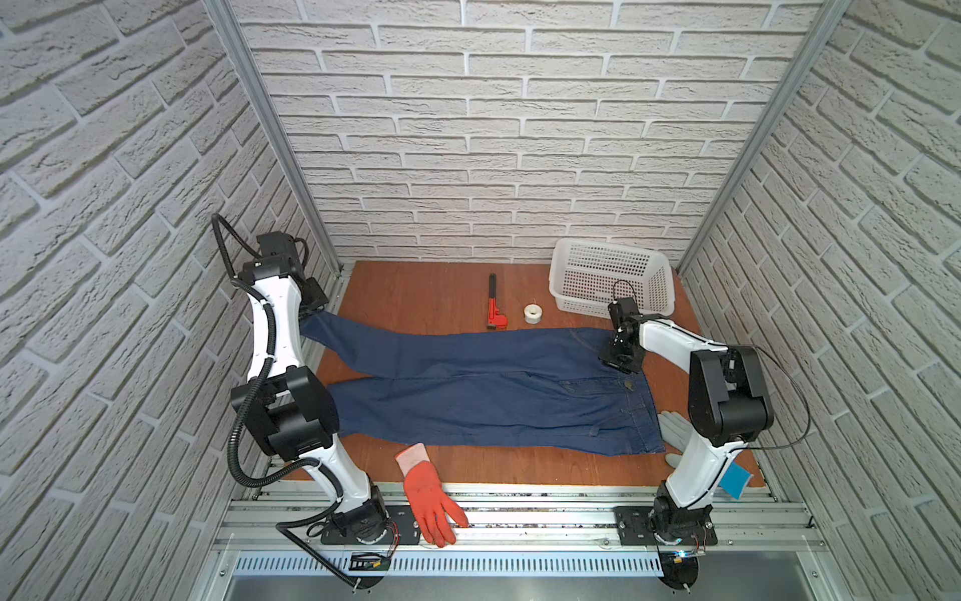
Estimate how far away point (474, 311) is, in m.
1.127
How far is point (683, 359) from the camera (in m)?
0.607
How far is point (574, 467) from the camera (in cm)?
84.0
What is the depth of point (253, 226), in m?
0.838
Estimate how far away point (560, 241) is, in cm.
118.4
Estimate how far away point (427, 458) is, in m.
0.839
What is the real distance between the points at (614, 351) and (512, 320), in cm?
33.1
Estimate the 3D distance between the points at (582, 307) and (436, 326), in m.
0.438
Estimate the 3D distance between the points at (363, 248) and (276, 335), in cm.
77.2
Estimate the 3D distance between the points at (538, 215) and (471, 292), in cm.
32.4
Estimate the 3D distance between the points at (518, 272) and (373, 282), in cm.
49.0
